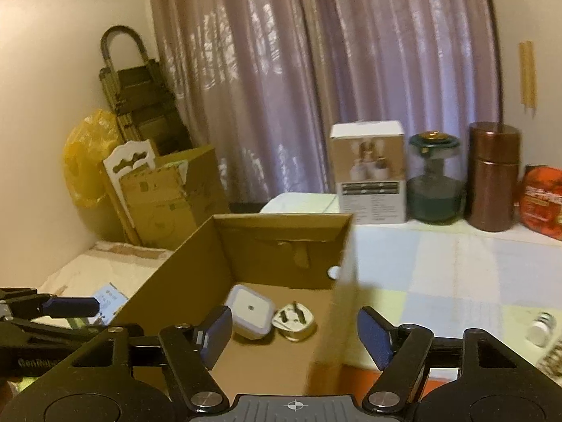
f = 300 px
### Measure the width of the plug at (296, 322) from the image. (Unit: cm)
about 5.3cm

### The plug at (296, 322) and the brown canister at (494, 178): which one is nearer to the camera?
the plug

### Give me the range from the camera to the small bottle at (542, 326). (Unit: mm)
about 265mm

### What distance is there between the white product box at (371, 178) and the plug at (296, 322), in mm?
about 303mm

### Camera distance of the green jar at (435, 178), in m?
about 0.502m

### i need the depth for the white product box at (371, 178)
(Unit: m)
about 0.537m

